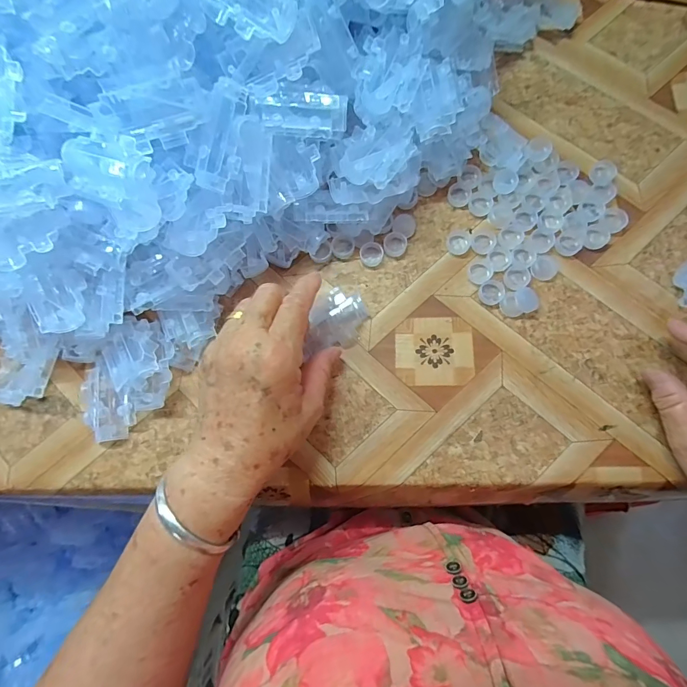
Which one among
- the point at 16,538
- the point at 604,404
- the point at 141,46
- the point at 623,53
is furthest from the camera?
the point at 16,538

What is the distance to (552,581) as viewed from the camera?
0.277m

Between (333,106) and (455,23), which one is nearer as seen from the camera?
(333,106)

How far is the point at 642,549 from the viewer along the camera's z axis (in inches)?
37.53

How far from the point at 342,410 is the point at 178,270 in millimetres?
161

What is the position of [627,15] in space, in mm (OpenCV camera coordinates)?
(293, -338, 385)

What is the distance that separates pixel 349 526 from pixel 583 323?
281 millimetres

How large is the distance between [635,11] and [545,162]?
216mm

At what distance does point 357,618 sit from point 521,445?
0.549 feet

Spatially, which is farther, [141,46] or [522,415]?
[522,415]

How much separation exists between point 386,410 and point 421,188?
8.06 inches

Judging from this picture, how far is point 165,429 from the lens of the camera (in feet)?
1.001

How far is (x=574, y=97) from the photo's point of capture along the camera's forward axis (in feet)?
1.193

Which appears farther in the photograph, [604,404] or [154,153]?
[604,404]

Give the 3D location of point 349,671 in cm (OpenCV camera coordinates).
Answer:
(0.3, 17.5, 19.9)

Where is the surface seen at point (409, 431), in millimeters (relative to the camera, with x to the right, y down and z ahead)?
(52, 69, 294)

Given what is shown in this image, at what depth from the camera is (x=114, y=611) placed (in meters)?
0.225

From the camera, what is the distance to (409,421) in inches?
11.64

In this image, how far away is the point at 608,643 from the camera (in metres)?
0.222

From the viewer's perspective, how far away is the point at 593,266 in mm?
321

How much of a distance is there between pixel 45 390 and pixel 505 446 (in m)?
0.378

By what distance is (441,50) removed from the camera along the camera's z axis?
30.1 cm

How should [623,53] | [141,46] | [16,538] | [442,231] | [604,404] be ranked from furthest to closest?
[16,538], [623,53], [442,231], [604,404], [141,46]
